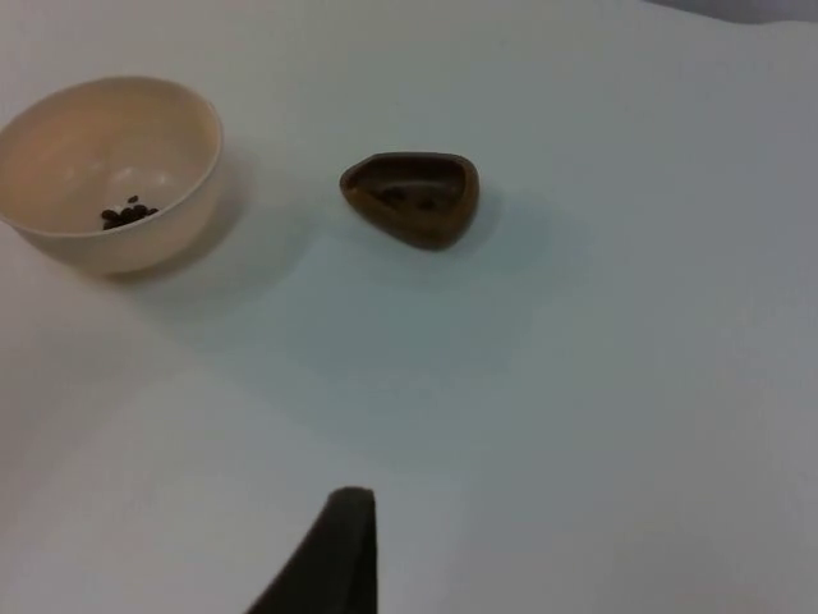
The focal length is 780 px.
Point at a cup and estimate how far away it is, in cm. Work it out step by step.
Location: (413, 197)
Edges: (348, 201), (478, 201)
Span in pixels = 478 - 348 = 130 px
True span ≈ 8.6 cm
Depth = focal length · true span / span in pixels = 780 · 8.6 / 130 = 51.6 cm
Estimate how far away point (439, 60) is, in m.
0.62
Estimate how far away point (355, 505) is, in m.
0.11
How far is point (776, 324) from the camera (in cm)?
45.8
